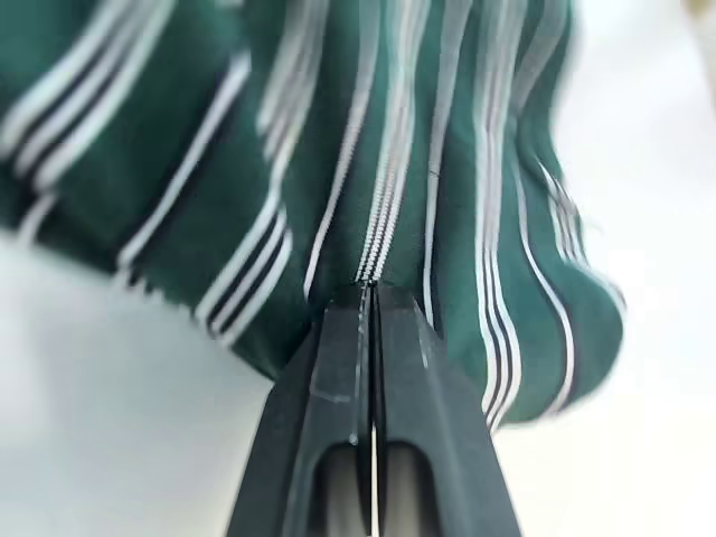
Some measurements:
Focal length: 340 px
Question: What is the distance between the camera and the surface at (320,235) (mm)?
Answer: About 86mm.

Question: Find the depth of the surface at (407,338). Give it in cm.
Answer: About 6.4cm.

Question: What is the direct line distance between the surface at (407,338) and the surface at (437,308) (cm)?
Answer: About 4.1cm.

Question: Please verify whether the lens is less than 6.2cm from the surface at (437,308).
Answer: No.

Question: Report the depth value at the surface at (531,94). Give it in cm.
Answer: About 15.7cm.

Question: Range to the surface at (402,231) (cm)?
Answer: About 9.8cm.

